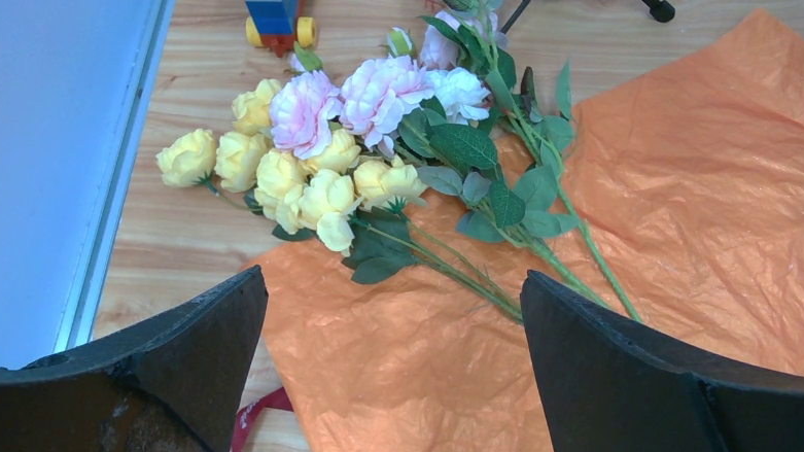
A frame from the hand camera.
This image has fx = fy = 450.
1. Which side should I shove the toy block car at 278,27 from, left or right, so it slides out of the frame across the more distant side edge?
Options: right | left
left
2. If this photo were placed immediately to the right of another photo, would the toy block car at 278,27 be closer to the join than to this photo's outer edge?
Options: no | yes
yes
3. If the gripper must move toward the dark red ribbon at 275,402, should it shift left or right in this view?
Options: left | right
left
